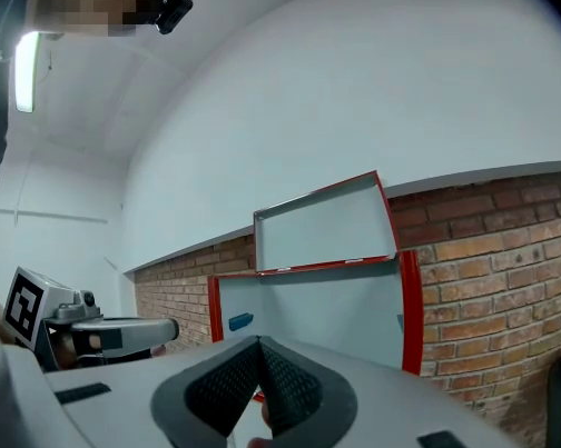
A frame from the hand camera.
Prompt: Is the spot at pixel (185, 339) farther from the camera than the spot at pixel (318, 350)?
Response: yes

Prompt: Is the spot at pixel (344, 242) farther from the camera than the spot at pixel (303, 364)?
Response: yes

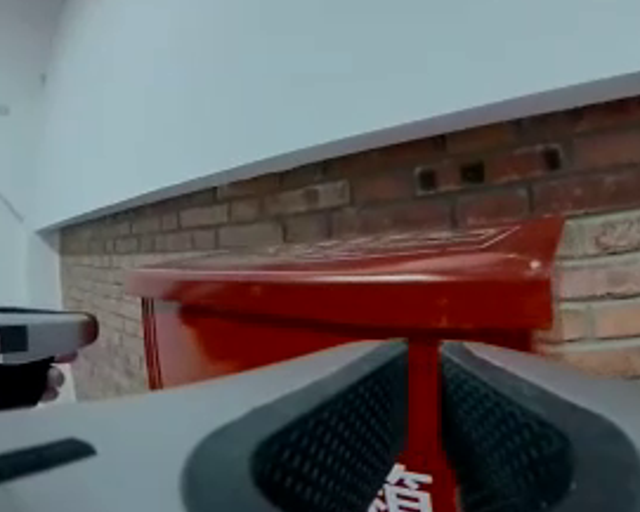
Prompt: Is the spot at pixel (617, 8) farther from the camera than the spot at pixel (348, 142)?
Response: no

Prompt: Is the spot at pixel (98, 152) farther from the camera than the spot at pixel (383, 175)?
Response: yes

